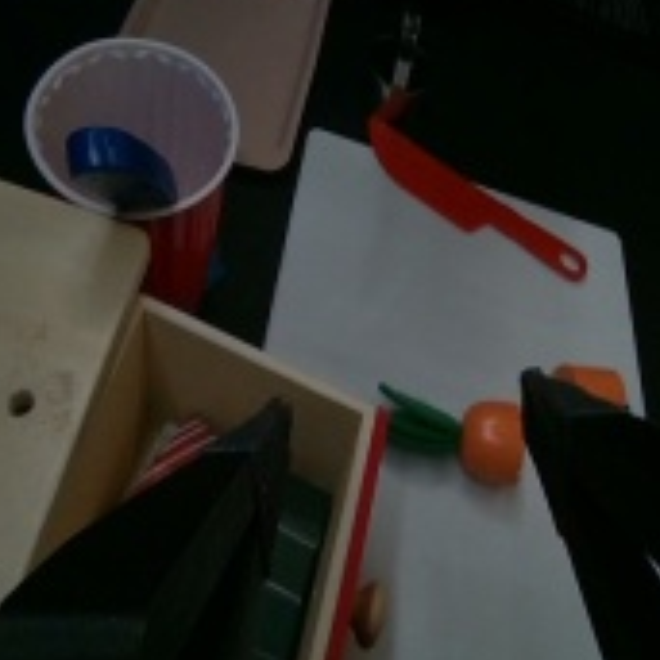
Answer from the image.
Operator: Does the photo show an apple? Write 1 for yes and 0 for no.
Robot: 0
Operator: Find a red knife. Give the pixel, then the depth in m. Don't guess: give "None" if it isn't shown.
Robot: <480, 194>, 0.517 meters
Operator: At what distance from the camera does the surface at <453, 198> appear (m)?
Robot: It's 0.511 meters away.
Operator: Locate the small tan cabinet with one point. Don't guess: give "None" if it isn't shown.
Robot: <17, 403>
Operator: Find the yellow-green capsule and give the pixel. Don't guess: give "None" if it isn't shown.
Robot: None
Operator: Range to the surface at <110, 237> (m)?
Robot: 0.294 meters from the camera.
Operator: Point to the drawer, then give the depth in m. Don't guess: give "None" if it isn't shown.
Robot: <291, 573>, 0.307 meters
